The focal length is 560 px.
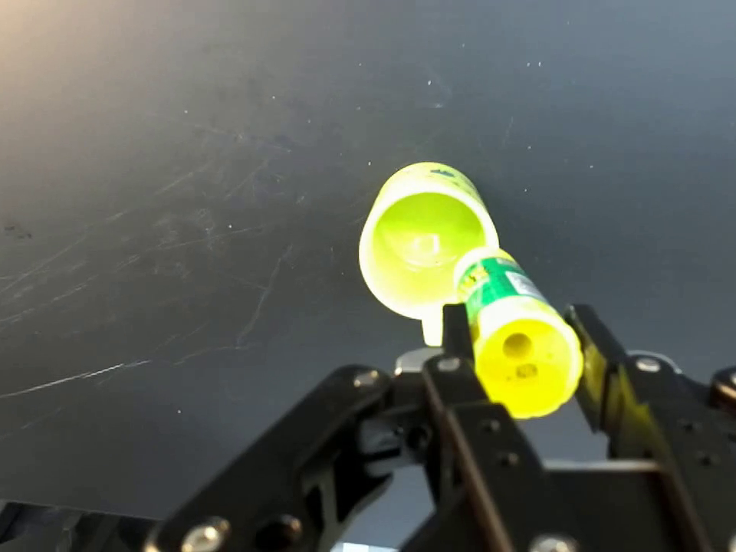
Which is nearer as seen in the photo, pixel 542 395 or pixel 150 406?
pixel 542 395

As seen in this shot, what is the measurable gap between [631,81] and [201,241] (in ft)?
1.123

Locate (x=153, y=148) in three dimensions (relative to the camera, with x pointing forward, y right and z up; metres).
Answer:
(0.434, -0.157, 0.095)

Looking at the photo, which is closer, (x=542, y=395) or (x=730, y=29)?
(x=542, y=395)

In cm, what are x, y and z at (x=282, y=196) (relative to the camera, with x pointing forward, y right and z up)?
(43.8, -6.4, 6.1)

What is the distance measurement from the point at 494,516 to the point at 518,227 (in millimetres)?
374

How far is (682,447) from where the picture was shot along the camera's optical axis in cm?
8.8

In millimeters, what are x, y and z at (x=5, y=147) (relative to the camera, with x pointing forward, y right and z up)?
(445, -267, 95)

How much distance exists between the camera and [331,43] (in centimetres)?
39.4

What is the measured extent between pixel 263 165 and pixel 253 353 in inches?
6.37

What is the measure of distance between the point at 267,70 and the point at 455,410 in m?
0.358

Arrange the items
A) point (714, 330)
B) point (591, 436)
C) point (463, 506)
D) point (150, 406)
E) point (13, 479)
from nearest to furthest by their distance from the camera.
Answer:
1. point (463, 506)
2. point (714, 330)
3. point (591, 436)
4. point (150, 406)
5. point (13, 479)

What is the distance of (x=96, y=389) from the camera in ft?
1.698

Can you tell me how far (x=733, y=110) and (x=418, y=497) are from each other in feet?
1.398

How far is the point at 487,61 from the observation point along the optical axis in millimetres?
387

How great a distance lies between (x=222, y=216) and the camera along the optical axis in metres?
0.448

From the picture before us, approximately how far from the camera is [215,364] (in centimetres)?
49.7

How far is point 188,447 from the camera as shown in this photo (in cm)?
53.2

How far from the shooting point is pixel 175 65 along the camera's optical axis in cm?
41.1

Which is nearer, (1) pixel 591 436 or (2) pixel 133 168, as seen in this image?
(2) pixel 133 168

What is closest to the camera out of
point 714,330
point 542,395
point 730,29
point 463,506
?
point 463,506

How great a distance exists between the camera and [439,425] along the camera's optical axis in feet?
0.355

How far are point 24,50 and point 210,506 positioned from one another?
438mm
